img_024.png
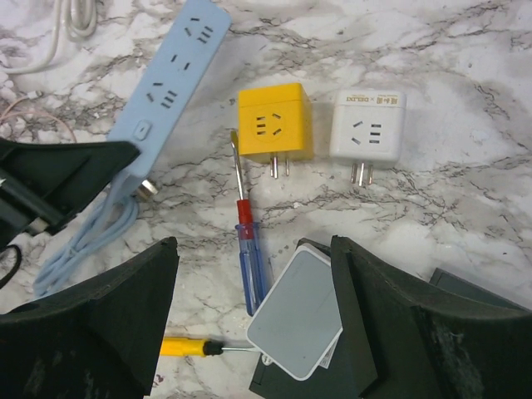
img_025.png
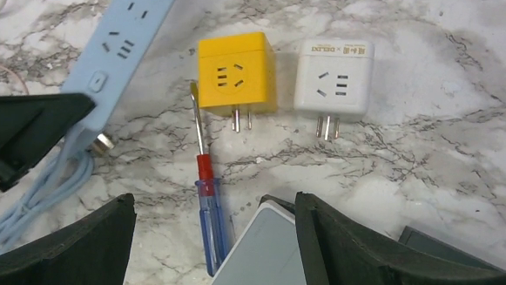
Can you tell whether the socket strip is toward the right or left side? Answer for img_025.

left

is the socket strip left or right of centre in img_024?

left

